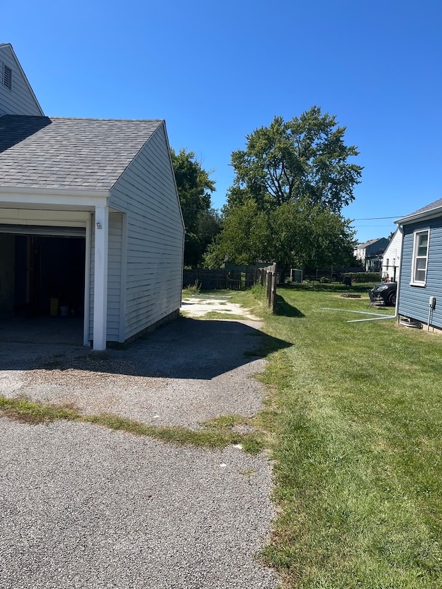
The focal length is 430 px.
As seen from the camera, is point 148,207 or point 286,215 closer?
point 148,207

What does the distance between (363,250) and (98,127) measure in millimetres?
72872

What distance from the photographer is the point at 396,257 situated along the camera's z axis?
129 ft

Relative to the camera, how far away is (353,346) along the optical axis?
9125 mm

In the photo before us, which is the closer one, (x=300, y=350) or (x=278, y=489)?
(x=278, y=489)

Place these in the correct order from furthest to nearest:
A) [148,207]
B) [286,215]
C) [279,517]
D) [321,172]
[321,172], [286,215], [148,207], [279,517]

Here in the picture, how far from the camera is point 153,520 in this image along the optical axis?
9.43ft

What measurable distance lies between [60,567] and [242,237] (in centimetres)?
2934

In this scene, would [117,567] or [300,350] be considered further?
[300,350]

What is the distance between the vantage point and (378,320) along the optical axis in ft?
44.6

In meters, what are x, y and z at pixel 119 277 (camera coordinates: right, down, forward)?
(-1.98, -0.34, 8.43)

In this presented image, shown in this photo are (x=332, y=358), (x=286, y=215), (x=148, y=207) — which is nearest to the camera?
(x=332, y=358)

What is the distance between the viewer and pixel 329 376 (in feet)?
21.6

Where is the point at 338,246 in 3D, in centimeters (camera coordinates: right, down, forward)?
(884, -360, 3275)

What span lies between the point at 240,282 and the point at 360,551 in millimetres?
25665

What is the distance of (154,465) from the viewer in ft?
12.0

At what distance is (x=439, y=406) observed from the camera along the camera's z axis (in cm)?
527

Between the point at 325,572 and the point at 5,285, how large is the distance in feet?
37.6

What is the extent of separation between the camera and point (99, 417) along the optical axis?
4727mm

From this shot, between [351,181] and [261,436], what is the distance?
48.2 m

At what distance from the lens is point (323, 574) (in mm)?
2346

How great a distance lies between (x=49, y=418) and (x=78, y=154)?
5.61 meters

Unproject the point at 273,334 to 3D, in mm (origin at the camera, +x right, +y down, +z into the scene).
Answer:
(1288, 989, 10711)
